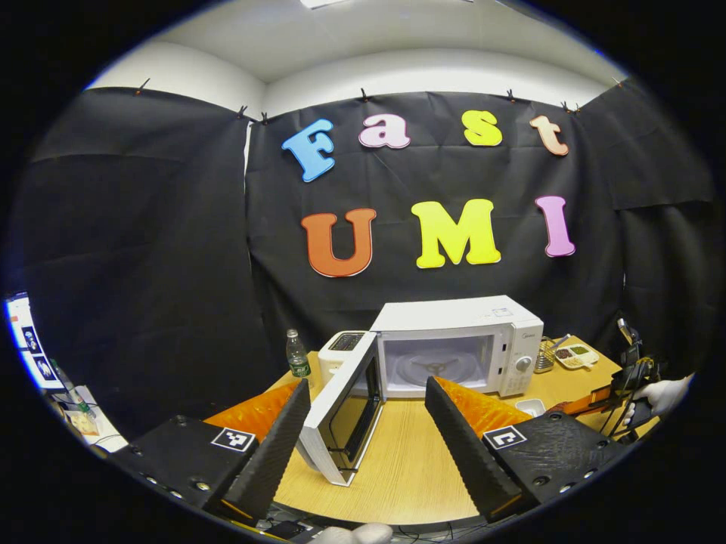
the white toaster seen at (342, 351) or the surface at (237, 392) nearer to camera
the white toaster seen at (342, 351)
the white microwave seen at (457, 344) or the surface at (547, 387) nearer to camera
the surface at (547, 387)
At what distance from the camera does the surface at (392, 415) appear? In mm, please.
481 millimetres
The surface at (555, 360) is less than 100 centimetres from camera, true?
yes
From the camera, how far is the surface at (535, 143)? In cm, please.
74 centimetres
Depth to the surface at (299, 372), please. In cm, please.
61 centimetres
